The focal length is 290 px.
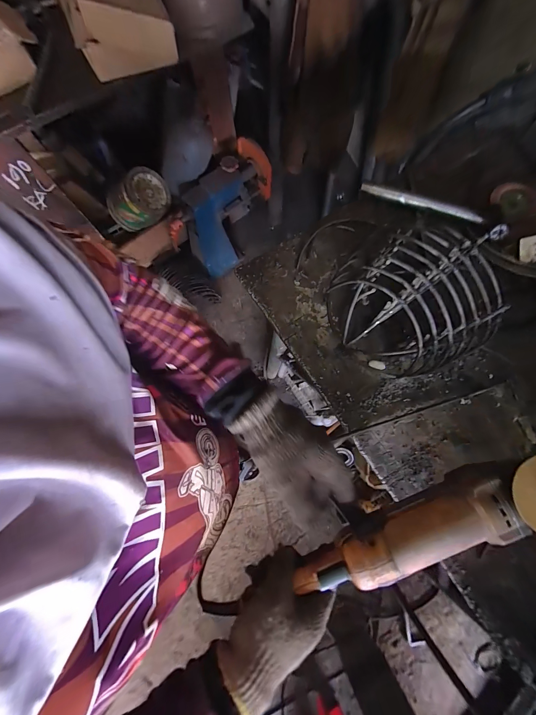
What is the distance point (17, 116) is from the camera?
711mm

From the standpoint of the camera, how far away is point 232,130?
3.673 feet

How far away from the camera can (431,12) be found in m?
0.67

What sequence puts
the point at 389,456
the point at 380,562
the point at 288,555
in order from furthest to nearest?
the point at 389,456, the point at 288,555, the point at 380,562

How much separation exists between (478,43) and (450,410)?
93.2 centimetres

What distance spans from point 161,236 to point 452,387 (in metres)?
1.27

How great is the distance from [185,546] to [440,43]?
1192 millimetres

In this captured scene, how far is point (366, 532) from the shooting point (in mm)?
321

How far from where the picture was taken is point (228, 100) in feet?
3.28

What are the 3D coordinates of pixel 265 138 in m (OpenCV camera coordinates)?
(-0.010, -0.837, 1.094)

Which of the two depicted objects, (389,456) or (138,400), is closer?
(138,400)

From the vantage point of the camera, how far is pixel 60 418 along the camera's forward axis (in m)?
0.17

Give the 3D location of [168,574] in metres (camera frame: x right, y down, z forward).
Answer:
(-0.091, 0.199, 0.263)

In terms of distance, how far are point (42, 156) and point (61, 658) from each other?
153.5 cm

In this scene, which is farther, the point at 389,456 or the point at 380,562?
the point at 389,456

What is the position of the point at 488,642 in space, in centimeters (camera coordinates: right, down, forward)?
(82.1, 106.4, 106.9)

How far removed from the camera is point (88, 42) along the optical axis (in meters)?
0.65

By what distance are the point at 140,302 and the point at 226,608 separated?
0.36 metres

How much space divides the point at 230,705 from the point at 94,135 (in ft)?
5.77

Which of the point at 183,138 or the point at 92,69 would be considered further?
the point at 183,138

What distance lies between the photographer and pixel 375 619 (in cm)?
109.5

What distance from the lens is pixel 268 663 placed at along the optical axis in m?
0.27

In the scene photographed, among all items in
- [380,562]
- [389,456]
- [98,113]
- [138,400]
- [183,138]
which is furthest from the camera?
[98,113]
